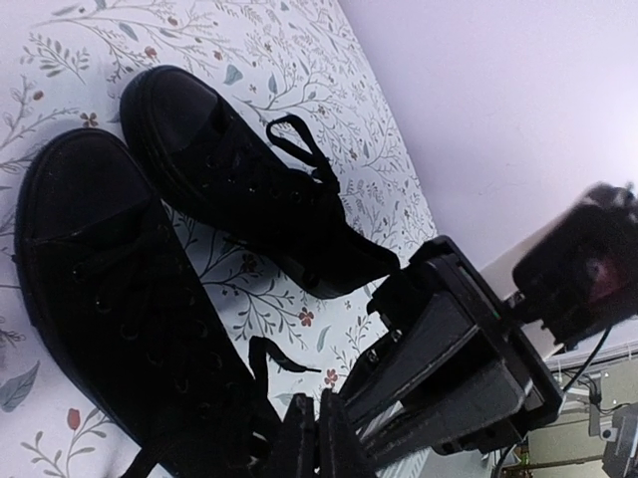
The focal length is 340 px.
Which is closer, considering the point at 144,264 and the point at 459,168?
the point at 144,264

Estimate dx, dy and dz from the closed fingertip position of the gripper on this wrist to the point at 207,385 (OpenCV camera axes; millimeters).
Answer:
(-50, 17, 46)

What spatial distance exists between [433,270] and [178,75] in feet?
0.597

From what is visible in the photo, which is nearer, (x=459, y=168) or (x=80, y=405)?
(x=80, y=405)

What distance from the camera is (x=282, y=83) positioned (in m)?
0.361

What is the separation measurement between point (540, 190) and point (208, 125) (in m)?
0.652

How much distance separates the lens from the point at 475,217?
2.201 ft

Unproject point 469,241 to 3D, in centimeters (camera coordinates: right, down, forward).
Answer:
(33.4, 1.5, 69.2)

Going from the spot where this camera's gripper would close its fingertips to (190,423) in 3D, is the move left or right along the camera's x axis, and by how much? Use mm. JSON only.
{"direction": "left", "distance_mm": 57}

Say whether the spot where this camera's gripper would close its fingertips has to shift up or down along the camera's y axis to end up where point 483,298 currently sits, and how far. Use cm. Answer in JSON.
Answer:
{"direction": "up", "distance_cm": 2.4}

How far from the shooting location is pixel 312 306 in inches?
11.73

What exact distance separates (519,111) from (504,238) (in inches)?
10.57

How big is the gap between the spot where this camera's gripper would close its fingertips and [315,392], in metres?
0.194

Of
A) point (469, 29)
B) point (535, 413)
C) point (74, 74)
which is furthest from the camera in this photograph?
point (469, 29)

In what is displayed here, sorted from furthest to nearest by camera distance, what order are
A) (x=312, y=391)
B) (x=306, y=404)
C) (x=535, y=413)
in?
1. (x=312, y=391)
2. (x=535, y=413)
3. (x=306, y=404)

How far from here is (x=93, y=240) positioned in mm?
126

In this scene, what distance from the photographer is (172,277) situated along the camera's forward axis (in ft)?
0.482

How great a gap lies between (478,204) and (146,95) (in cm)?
66.0

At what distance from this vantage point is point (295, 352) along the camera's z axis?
10.45 inches

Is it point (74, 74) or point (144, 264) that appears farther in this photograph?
point (74, 74)

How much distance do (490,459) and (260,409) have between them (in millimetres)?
853

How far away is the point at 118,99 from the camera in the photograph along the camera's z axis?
19.2 cm

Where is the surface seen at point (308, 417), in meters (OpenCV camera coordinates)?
(-0.002, 0.047, 0.078)

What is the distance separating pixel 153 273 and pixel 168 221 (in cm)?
3.3

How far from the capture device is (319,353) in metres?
0.288

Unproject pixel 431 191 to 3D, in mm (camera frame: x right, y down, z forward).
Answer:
(249, -93, 704)

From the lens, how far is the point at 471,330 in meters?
0.118
